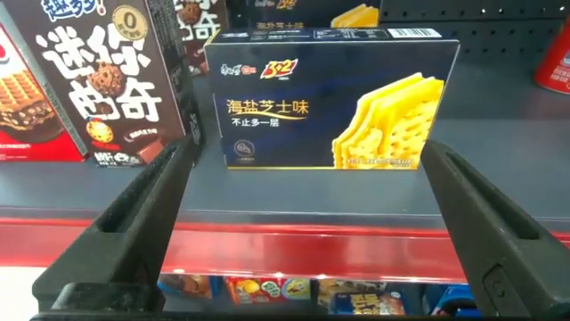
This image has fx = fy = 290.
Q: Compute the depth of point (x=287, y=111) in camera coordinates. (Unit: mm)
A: 215 millimeters.
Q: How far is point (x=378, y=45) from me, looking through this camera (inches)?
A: 7.2 inches.
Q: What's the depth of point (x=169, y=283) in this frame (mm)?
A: 572 millimeters.
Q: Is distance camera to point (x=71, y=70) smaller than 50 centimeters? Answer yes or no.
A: Yes.
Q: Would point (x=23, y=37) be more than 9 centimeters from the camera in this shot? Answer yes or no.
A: Yes.
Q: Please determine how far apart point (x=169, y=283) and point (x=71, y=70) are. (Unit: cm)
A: 48.4 centimeters.
